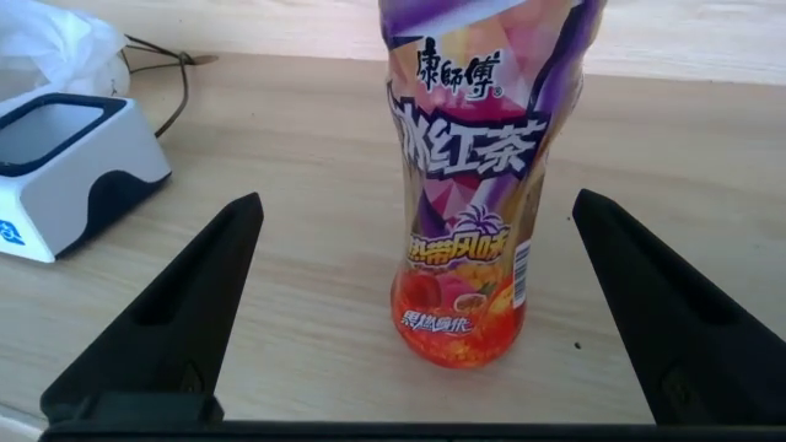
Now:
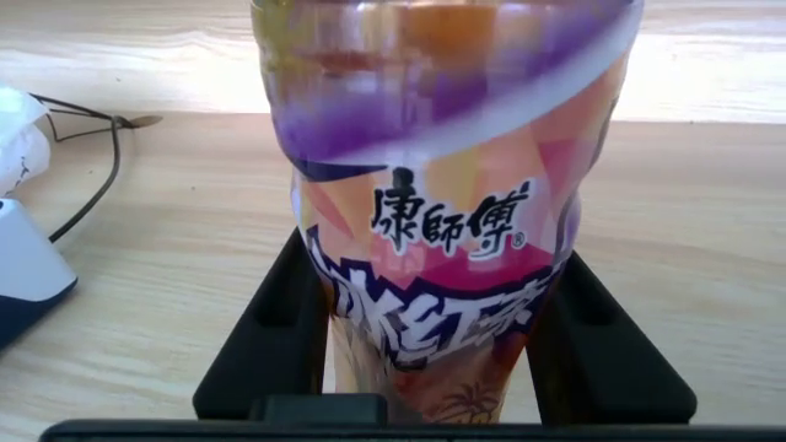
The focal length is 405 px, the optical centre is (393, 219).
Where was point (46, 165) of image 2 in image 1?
[127, 89]
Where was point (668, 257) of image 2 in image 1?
[658, 184]
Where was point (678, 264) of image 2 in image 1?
[665, 189]
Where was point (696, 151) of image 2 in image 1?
[707, 105]
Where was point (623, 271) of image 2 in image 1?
[617, 191]
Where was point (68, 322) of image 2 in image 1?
[167, 201]
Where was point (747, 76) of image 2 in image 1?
[768, 37]
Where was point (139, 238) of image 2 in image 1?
[213, 148]
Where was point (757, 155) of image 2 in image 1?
[763, 111]
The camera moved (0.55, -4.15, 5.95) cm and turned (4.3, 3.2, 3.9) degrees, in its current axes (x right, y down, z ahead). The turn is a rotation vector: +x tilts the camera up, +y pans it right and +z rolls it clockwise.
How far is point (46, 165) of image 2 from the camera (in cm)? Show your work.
Same point in image 1: (127, 89)
Lens distortion: small
Corrected for the turn = (127, 89) rotated by (-4.3, -3.2, -3.9) degrees = (92, 137)
Disparity in x = 92 - 46 = 46 px
Pixels from centre = 92 - 393 = -301 px
Depth = (focal length * move right - pixels from centre * move ahead) / disparity = (405 * 0.55 - (-301) * 5.95) / 46 = (222.75 - (-1790.95)) / 46 = 2013.7 / 46 = 43.8 cm
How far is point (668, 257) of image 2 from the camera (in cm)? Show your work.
Same point in image 1: (658, 184)
Lens distortion: small
Corrected for the turn = (658, 184) rotated by (-4.3, -3.2, -3.9) degrees = (624, 199)
Disparity in y = 199 - 257 = -58 px
Pixels from centre = 199 - 219 = -20 px
Depth = (focal length * move down - pixels from centre * move ahead) / disparity = (405 * (-4.15) - (-20) * 5.95) / (-58) = (-1680.75 - (-119)) / (-58) = -1561.75 / (-58) = 26.9 cm
